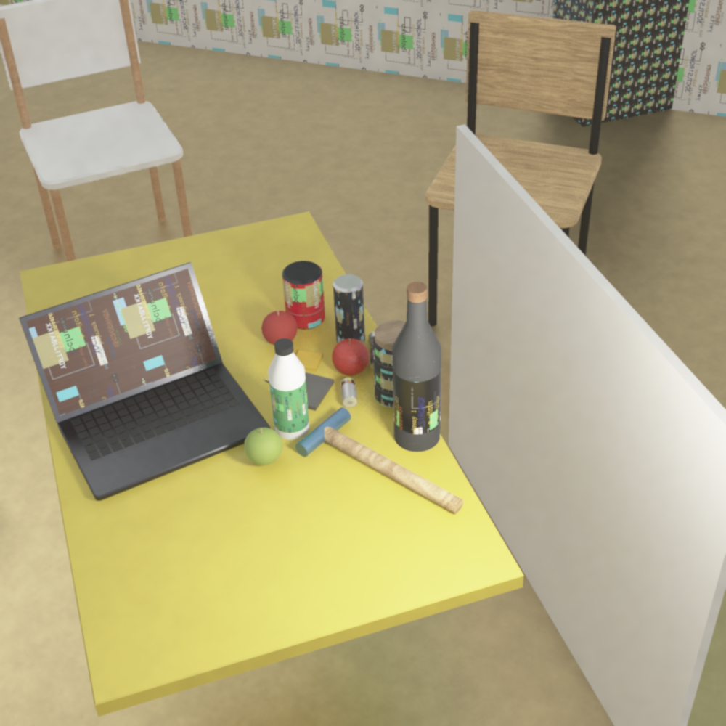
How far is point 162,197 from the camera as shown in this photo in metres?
4.028

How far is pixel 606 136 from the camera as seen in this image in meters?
4.280

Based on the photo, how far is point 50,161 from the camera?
3.319 m

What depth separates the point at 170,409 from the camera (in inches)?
72.47

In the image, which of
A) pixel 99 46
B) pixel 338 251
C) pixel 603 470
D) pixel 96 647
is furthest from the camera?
pixel 338 251

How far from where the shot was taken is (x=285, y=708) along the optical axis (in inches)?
92.36

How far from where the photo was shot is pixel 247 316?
6.760 ft

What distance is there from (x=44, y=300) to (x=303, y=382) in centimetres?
67.0

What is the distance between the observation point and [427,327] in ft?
5.363

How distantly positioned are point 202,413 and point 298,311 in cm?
28.6

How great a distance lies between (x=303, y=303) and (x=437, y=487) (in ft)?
1.606

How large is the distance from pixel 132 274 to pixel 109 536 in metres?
0.704

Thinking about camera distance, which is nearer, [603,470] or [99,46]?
[603,470]

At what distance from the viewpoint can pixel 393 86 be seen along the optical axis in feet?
15.402

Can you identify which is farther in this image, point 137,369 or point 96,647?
point 137,369

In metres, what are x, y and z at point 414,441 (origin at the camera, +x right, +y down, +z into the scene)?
(0.083, 0.127, 1.747)

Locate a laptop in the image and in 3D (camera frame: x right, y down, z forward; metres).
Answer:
(138, 380), at (-0.389, 0.031, 1.876)

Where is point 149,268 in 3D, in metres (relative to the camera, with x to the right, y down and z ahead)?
(-0.432, -0.192, 2.196)
